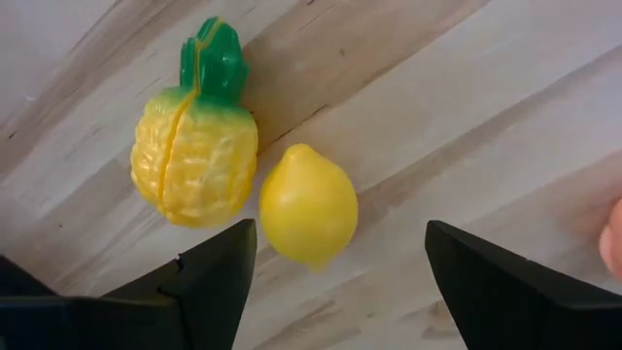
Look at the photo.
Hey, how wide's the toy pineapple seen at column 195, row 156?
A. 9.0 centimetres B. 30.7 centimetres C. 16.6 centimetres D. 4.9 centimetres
D
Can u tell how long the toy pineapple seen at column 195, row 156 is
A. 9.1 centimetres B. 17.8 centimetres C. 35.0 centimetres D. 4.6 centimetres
A
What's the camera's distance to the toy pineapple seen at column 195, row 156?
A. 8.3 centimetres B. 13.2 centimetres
B
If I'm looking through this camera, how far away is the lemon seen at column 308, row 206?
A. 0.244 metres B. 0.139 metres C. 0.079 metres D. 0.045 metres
B
